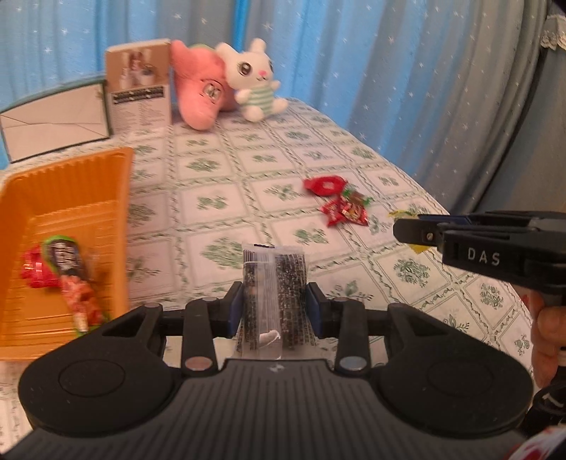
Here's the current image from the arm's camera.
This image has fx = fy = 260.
the spot at (316, 178) distance from lens = 14.6 inches
the orange plastic basket at (120, 184) distance from the spot at (263, 298) = 8.0 inches
nearer to lens (the spot at (263, 298) / the orange plastic basket at (120, 184)) = The spot at (263, 298)
